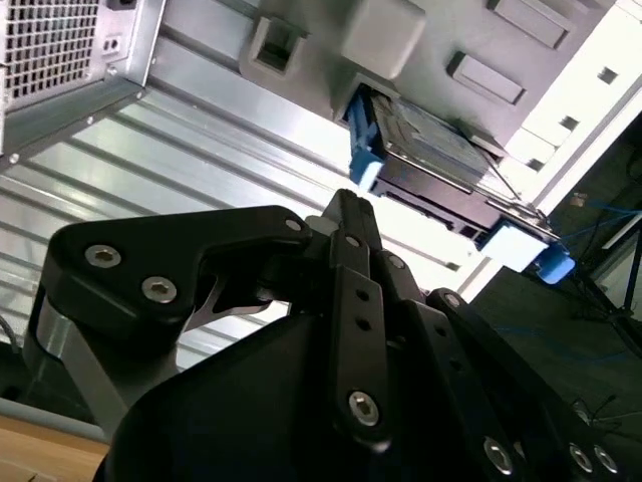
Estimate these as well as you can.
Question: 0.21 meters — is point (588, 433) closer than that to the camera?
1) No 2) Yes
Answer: 2

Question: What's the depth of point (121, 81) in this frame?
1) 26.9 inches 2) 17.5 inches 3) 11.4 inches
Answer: 3

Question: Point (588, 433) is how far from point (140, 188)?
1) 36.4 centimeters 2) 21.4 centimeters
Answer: 1

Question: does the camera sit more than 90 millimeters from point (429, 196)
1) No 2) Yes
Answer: 2

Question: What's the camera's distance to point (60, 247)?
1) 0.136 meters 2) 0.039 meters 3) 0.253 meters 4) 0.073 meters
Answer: 4

